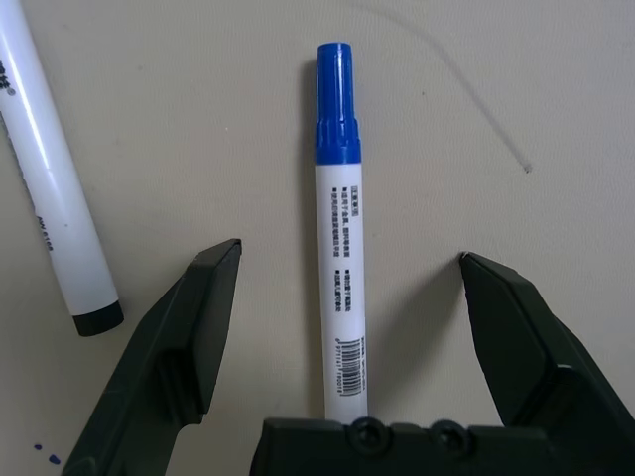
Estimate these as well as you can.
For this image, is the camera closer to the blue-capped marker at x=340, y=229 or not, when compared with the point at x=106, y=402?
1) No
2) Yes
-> 1
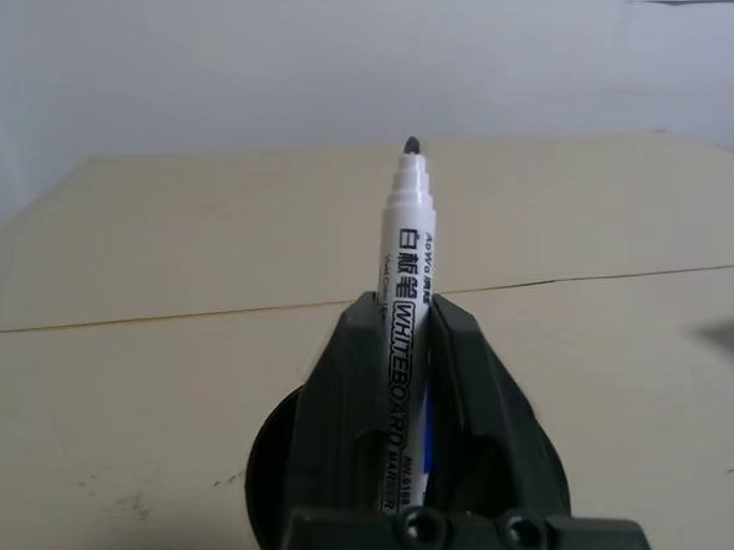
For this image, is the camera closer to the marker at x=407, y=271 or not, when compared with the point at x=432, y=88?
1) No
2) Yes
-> 2
